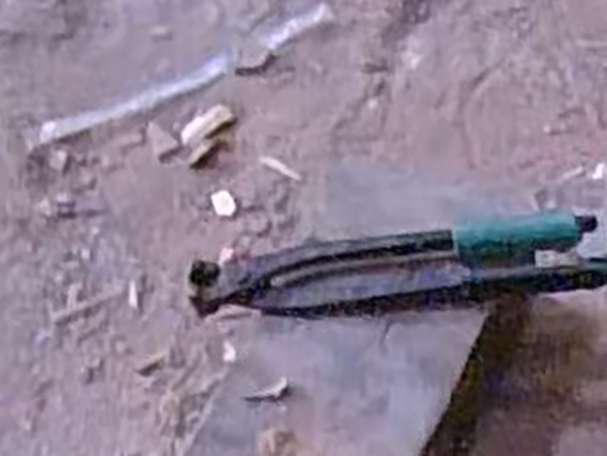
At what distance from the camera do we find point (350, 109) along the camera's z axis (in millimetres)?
847

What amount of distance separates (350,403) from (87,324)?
0.211m

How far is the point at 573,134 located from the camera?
81.9 cm

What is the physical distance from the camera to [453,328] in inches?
24.97

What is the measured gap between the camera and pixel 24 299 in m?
0.780

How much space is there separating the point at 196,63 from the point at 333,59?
0.332 ft

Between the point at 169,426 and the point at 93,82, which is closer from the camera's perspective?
the point at 169,426

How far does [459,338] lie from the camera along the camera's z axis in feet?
2.075

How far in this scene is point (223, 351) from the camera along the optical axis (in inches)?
29.16

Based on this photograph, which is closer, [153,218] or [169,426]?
[169,426]

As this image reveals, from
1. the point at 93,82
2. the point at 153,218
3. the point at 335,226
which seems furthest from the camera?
the point at 93,82

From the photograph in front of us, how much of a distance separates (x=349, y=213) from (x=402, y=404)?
131 millimetres

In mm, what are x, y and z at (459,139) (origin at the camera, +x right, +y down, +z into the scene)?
(105, -60, 822)

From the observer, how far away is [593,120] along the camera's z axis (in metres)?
0.827

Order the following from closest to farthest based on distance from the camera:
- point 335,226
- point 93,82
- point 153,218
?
point 335,226 → point 153,218 → point 93,82

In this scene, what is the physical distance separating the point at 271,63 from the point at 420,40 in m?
0.108

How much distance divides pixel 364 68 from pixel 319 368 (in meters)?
0.305

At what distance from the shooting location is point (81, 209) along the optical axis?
824 mm

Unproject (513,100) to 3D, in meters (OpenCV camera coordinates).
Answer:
(0.145, -0.089, 0.841)

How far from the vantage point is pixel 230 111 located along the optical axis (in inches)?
33.96

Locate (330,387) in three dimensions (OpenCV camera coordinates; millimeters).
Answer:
(14, 81, 624)

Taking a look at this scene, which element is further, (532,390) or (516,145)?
(516,145)

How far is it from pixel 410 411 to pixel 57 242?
29.9 centimetres
